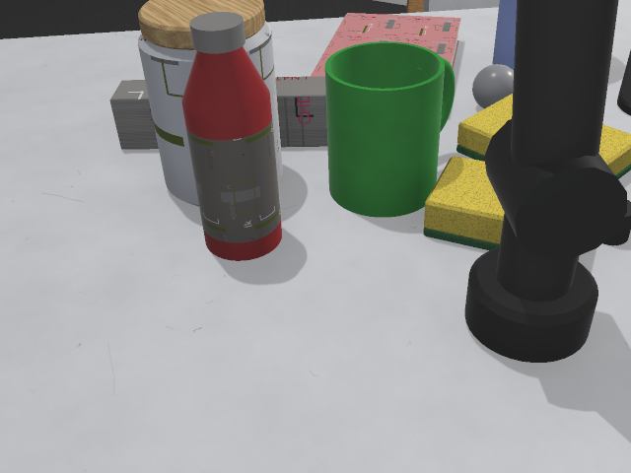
**Question:** Which is nearer to us in this shot, the bottle near (231, 142) or the ball near (493, 85)?
**Answer:** The bottle.

**Question:** Is the point at (458, 62) farther from the camera than the mug near (385, 125)? True or false?
**Answer:** True.

**Question:** The point at (47, 150) and the point at (210, 149): which one is nearer to the camera?
**Answer:** The point at (210, 149).

**Question:** How far away does the point at (417, 50) sit from the point where this was shot? A rough figure will do.
**Answer:** Approx. 498mm.

